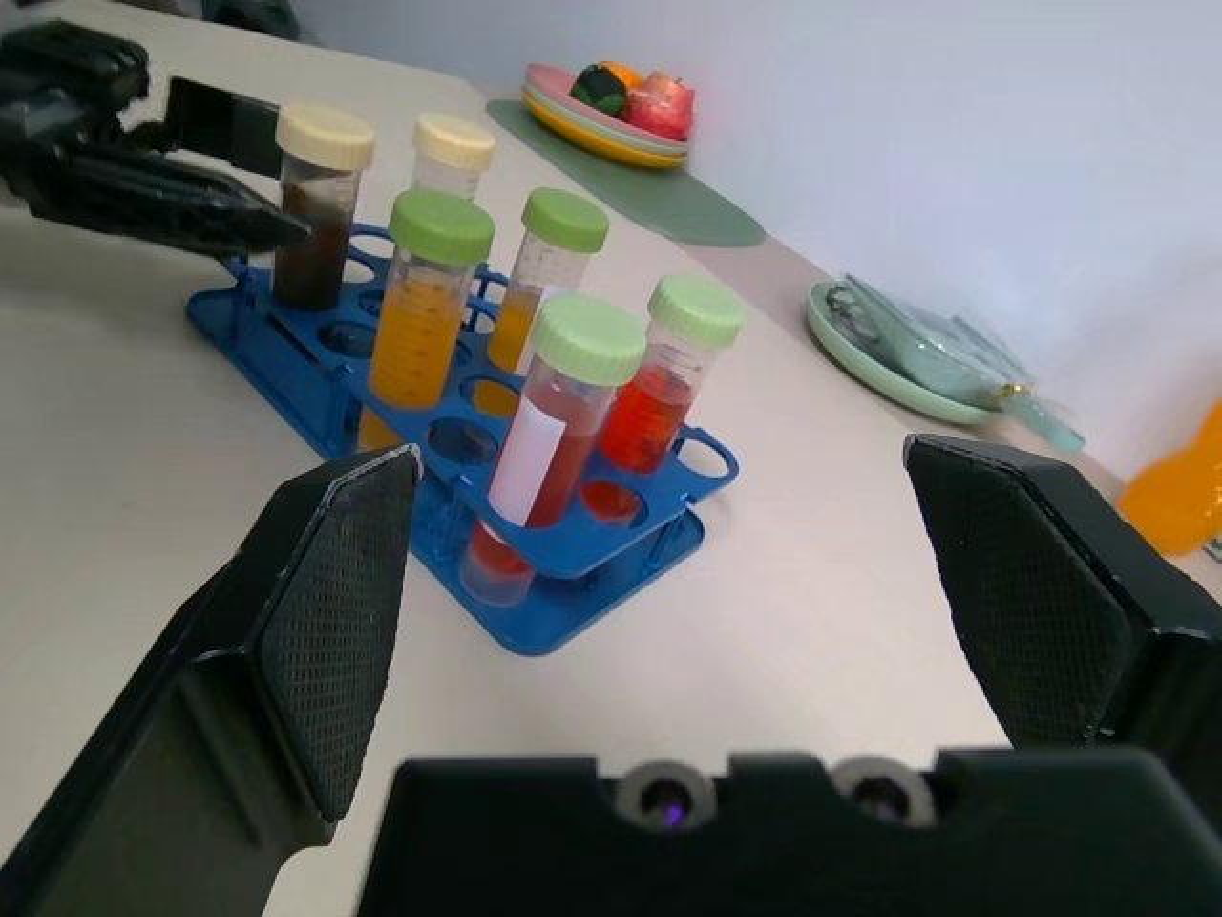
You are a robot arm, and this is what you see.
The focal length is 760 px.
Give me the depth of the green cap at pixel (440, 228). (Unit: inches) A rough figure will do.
That's 10 inches.
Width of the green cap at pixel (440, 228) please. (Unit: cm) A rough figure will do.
Looks like 3 centimeters.
